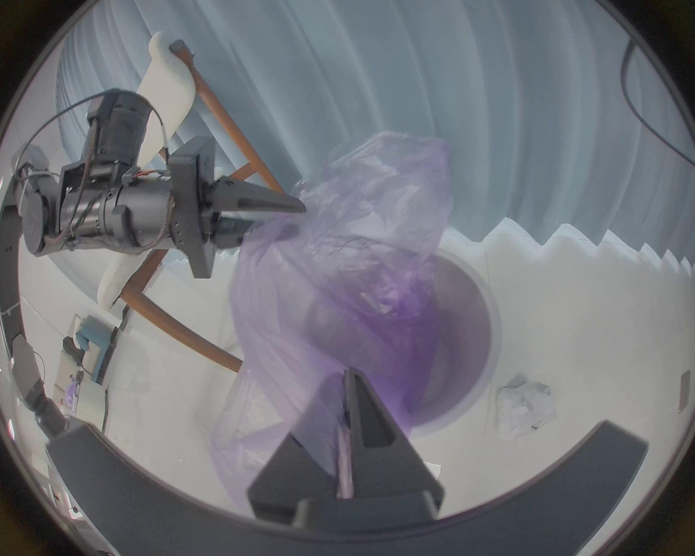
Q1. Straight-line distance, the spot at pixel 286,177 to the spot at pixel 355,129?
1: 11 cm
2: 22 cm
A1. 2

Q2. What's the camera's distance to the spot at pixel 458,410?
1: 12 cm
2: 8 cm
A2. 1

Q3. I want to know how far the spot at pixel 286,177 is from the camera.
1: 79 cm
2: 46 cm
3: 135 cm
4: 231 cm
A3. 2

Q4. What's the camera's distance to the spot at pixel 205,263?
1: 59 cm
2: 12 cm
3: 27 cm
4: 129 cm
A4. 2

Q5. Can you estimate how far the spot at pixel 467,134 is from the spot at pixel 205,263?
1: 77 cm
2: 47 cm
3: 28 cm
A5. 2

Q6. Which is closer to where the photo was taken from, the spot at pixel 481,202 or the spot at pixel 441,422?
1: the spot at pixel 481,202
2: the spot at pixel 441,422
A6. 2

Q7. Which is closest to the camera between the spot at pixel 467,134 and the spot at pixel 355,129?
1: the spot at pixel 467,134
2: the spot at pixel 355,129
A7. 1

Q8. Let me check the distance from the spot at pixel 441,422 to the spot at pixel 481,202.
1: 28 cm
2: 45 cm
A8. 2

